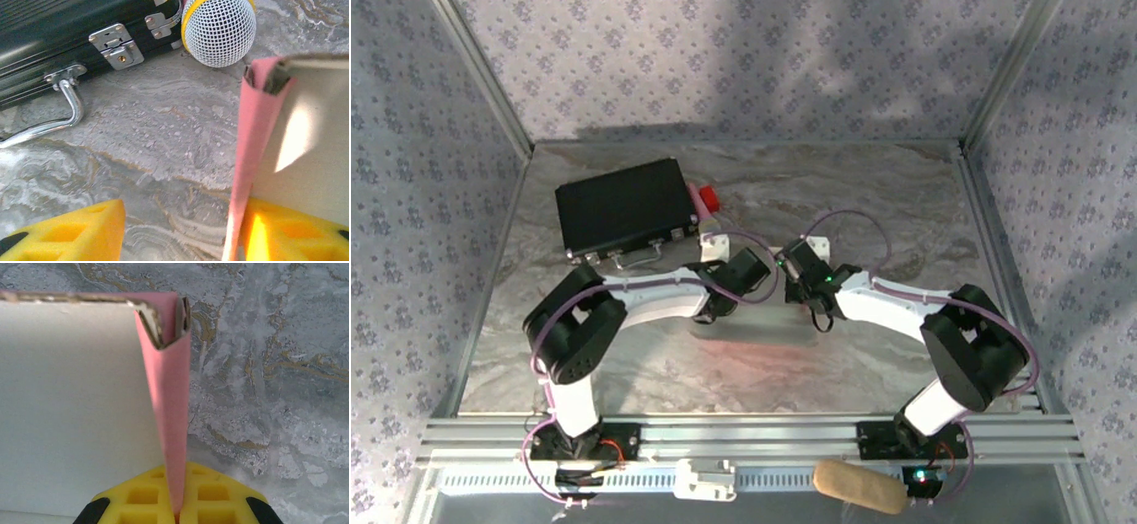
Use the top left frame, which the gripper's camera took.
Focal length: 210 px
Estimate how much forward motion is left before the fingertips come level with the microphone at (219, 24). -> 3.0 in
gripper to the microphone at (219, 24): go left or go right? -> Right
